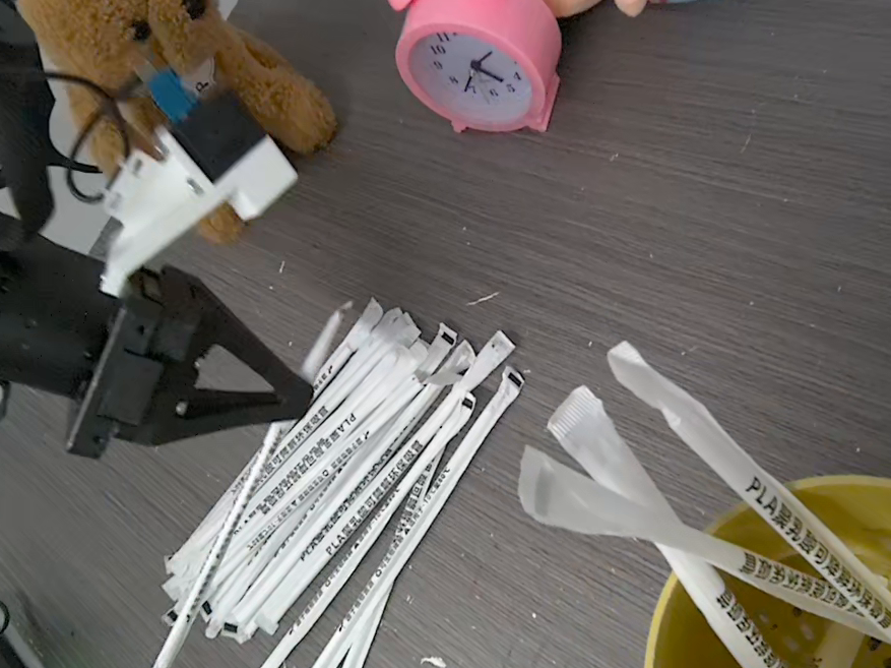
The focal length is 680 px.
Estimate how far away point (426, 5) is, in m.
0.416
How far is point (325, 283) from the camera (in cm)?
52.6
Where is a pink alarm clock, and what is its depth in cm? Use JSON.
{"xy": [481, 29], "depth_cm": 40.5}
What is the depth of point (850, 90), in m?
0.402
